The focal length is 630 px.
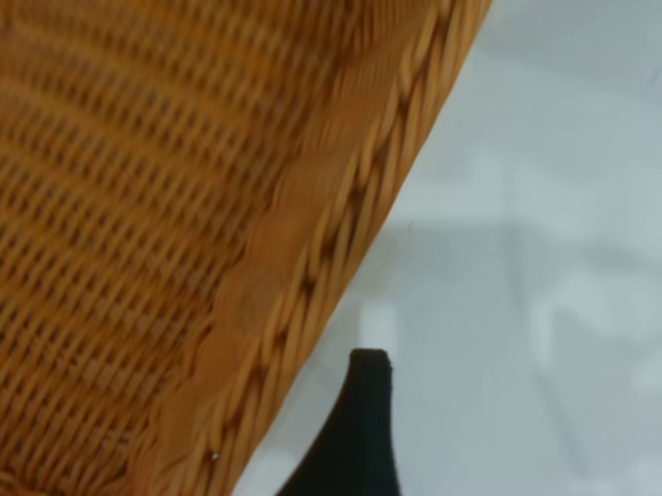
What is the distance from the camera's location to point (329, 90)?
0.231 meters

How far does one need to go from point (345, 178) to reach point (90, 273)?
0.386 feet

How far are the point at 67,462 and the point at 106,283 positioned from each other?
0.067 m

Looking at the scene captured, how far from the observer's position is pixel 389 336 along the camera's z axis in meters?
0.234

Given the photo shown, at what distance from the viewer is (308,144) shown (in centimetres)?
22.5

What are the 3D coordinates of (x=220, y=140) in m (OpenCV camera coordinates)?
(-0.043, -0.042, 0.231)

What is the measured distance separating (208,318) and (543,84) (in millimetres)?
149

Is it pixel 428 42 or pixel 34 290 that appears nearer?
pixel 428 42

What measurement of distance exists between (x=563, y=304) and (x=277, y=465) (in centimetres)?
12.1

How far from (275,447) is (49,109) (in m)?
0.150

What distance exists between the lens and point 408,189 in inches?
9.27

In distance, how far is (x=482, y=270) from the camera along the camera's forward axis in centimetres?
23.2

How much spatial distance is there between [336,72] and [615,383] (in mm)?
150

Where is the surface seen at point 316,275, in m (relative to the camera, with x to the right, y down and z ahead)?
(-0.006, 0.005, 0.159)

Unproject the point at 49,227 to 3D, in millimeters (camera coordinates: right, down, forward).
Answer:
(-105, -10, 232)

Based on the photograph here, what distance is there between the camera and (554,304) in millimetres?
231

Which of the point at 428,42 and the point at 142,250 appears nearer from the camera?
the point at 428,42

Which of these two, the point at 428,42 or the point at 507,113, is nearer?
the point at 428,42

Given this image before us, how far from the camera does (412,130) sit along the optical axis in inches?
6.18

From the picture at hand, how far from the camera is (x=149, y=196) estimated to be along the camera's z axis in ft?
0.757

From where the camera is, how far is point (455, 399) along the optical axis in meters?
0.232
